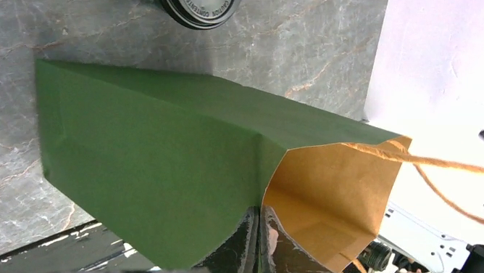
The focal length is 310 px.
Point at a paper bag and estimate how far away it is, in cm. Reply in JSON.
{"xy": [169, 145], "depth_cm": 18.0}
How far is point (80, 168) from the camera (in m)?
0.26
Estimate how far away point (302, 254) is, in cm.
8.8
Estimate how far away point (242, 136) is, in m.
0.14
